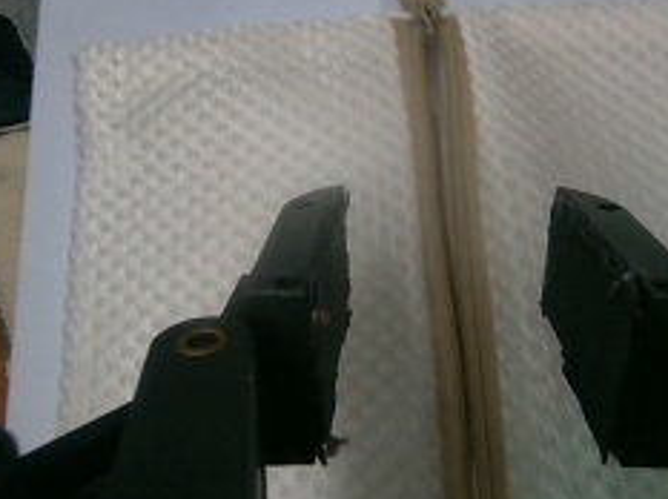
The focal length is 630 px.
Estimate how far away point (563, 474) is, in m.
0.12
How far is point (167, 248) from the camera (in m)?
0.14
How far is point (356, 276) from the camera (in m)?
0.13
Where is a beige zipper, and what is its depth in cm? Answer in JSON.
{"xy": [425, 35], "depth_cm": 14.7}
